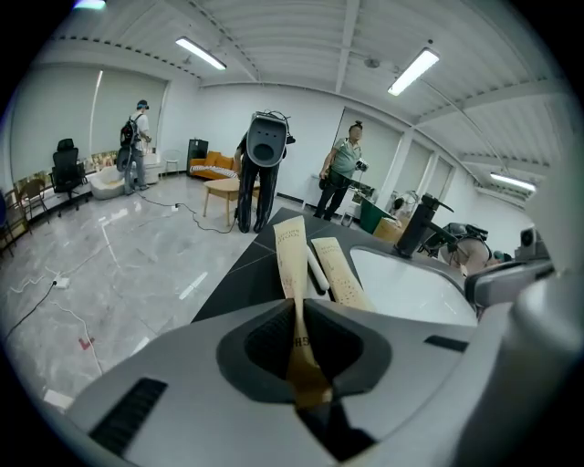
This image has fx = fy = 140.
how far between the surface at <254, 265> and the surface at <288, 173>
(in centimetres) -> ~335.6 centimetres
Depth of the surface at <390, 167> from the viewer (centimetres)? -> Roughly 286.6 centimetres.
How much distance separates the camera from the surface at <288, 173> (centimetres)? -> Around 318.2 centimetres.
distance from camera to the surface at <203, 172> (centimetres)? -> I'd say 285.4 centimetres.
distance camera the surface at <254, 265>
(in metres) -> Close to 0.171 metres.
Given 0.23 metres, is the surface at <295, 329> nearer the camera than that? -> yes
